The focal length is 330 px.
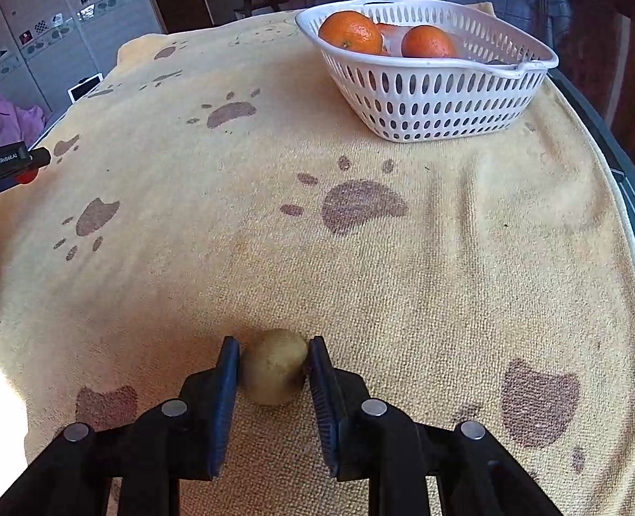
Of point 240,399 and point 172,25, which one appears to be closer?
point 240,399

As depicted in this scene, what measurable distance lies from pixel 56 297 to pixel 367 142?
229mm

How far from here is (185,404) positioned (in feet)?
0.247

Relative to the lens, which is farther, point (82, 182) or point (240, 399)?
point (82, 182)

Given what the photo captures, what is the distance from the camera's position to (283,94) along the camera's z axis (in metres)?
0.263

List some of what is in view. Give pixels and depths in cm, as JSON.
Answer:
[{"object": "small brownish-green kiwi", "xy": [275, 366], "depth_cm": 11.0}]

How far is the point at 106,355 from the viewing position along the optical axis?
0.439ft

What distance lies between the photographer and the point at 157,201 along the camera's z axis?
0.657ft

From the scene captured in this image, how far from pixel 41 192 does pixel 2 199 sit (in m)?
0.094

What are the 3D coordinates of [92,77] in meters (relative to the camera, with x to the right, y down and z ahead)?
(-0.931, -0.796, 1.002)

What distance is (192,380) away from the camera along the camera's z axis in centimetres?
9.0

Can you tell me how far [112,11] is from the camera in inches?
85.66

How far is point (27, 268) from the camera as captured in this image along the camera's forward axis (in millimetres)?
180

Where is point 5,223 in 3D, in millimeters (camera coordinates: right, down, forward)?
(-327, -41, 228)

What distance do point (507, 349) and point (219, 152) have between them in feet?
0.714

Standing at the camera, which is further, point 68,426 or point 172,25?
point 172,25

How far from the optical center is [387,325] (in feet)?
0.435

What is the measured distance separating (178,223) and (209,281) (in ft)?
0.175
